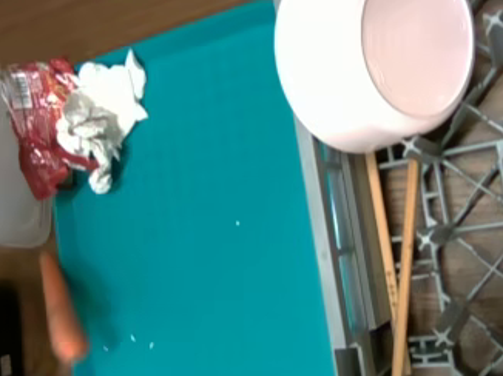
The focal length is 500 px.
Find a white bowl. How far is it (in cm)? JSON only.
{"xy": [374, 17], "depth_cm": 24.0}
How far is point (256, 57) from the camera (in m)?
0.410
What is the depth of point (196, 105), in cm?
43.9
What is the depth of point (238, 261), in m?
0.425
